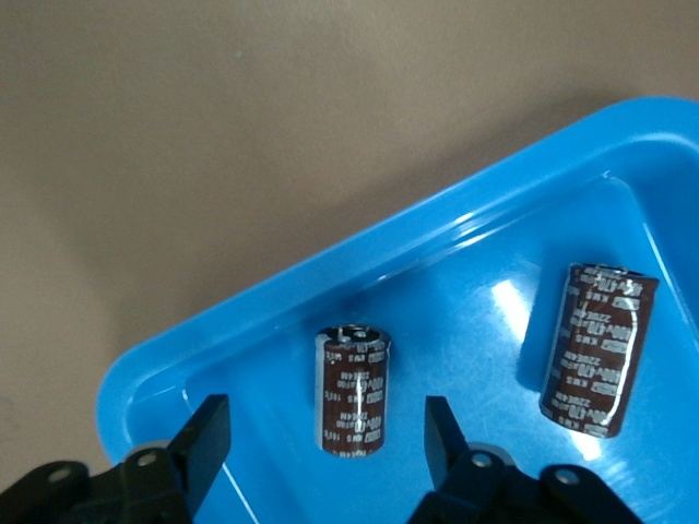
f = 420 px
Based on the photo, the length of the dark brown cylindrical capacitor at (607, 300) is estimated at 61 millimetres.
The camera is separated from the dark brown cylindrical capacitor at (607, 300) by 149 millimetres.
